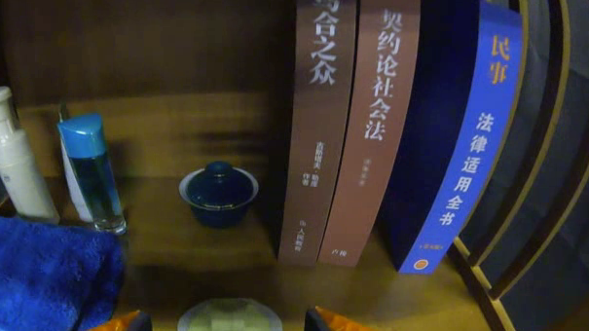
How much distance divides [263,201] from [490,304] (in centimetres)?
27.5

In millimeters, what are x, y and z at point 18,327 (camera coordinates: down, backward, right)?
(107, -107, -154)

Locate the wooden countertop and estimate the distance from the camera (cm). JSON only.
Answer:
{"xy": [183, 257], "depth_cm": 26.5}

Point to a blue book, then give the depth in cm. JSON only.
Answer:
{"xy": [460, 140], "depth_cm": 19.9}

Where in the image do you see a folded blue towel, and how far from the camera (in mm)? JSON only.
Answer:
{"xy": [8, 286], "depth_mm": 130}

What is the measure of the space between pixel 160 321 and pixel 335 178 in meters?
0.179

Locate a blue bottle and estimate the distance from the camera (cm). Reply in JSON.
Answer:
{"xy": [91, 169], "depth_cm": 22.8}

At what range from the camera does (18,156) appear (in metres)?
0.213

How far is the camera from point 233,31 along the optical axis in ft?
0.985

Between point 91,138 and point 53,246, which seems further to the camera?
point 91,138

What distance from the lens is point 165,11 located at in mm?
274

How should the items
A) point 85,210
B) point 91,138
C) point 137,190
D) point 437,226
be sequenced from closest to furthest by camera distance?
point 91,138 → point 437,226 → point 85,210 → point 137,190

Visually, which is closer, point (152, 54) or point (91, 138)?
point (91, 138)

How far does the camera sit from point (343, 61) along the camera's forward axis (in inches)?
7.07

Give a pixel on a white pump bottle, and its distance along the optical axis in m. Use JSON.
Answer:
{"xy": [18, 160], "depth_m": 0.213}

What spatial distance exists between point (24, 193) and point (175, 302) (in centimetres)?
19.4

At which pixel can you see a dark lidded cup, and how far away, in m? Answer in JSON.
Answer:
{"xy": [219, 194], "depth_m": 0.283}

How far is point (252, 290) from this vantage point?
0.241 metres

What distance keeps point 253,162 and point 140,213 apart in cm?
15.2

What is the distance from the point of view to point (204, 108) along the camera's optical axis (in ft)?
1.125

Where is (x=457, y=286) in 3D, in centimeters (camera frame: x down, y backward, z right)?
(12.5, -25.8, 16.3)

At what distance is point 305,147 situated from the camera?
210 millimetres

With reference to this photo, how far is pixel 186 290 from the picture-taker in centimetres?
23.0
